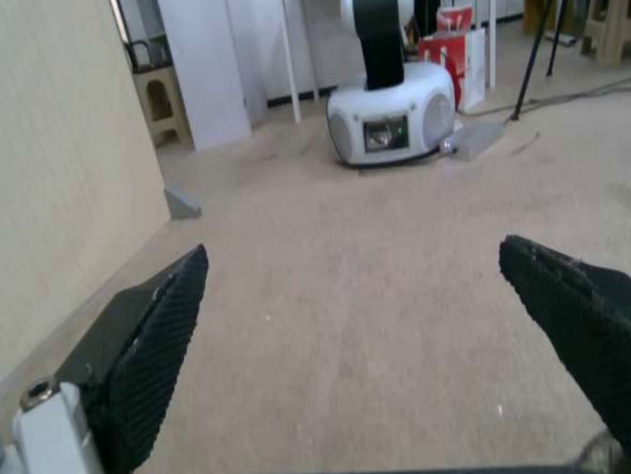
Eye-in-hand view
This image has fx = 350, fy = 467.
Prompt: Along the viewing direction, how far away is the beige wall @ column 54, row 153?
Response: 913mm

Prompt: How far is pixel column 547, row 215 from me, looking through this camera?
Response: 892mm

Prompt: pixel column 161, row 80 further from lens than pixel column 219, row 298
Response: Yes

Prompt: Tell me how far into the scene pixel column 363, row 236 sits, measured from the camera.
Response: 992mm

